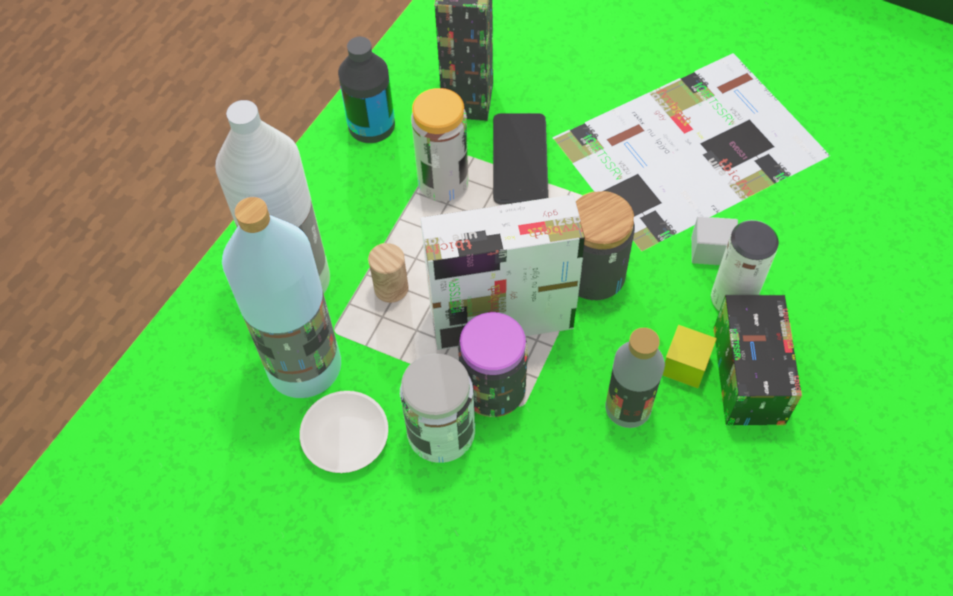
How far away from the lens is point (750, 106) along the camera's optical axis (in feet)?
4.725

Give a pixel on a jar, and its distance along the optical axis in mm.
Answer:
(440,144), 1261 mm

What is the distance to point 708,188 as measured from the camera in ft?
4.500

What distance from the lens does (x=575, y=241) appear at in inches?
43.50

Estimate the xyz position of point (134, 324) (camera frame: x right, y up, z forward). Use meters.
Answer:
(-0.647, -0.050, 2.010)

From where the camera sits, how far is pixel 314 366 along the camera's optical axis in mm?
1177

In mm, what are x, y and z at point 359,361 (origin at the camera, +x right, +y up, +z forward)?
(-138, -75, 1252)

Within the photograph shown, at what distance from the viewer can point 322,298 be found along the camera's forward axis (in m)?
1.120

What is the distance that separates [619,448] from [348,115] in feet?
1.830

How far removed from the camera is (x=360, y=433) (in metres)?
1.201

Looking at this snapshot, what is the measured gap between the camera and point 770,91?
1454mm

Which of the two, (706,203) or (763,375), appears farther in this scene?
(706,203)

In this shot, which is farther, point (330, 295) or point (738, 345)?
point (330, 295)

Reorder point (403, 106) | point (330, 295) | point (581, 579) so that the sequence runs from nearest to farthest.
point (581, 579) < point (330, 295) < point (403, 106)

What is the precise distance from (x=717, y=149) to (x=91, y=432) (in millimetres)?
855

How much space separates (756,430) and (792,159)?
0.395 metres

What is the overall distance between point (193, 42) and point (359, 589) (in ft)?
5.321

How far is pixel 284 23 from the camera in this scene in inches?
94.70
